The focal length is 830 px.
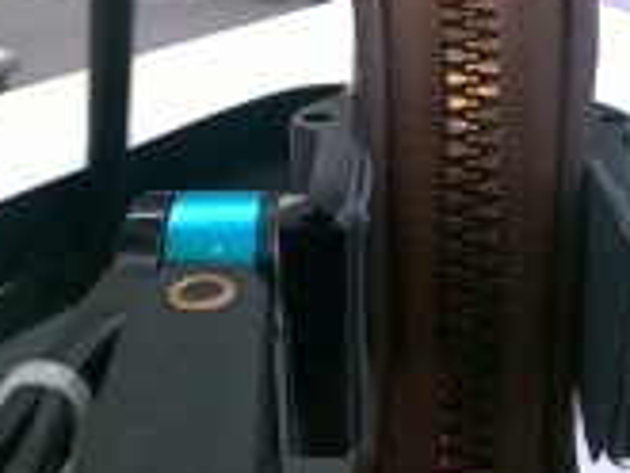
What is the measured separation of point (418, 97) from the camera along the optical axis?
90mm

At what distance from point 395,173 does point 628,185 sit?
0.082ft

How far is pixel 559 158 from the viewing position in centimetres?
8.9

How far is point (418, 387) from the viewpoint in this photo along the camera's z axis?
0.10m

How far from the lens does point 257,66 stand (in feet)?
1.35

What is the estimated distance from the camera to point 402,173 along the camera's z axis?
0.300 ft

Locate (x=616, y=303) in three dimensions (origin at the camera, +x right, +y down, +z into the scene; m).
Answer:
(0.030, 0.007, 0.081)

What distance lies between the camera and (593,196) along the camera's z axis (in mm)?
88

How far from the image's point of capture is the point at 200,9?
6.890 feet

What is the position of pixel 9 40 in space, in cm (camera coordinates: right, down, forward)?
(-65.7, -42.9, 182.2)

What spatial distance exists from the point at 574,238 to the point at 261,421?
0.148 feet

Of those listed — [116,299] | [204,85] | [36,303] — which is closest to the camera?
[116,299]

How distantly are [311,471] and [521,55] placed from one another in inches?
5.80

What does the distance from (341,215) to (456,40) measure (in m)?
0.02

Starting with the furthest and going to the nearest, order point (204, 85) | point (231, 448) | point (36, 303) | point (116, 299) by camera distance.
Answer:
point (204, 85)
point (36, 303)
point (116, 299)
point (231, 448)

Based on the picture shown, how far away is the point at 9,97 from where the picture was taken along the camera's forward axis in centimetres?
37.9

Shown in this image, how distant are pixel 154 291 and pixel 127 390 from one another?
0.047 feet

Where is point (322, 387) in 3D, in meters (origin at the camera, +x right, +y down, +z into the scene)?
(0.001, 0.016, 0.089)

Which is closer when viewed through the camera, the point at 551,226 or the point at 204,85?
the point at 551,226

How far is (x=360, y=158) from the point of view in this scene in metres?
0.09

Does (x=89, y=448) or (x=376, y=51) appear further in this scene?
(x=376, y=51)
